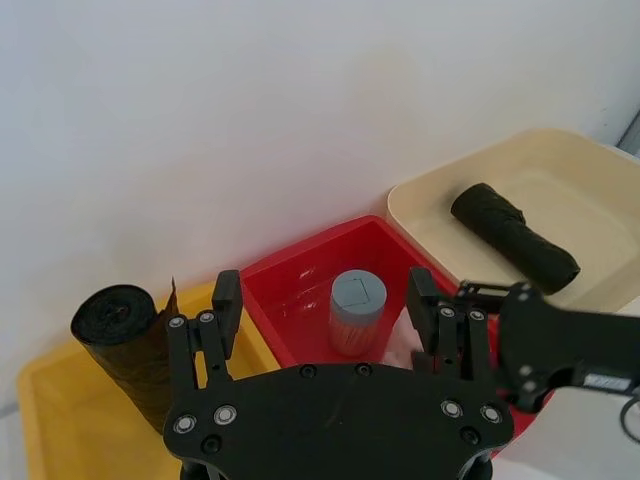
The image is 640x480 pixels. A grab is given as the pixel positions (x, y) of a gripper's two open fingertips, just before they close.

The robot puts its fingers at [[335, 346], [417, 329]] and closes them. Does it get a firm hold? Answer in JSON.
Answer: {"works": false, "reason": "slips"}

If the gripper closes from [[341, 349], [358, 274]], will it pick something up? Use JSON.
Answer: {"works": true}

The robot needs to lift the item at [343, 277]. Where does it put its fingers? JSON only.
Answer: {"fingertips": [[319, 304], [392, 316]]}

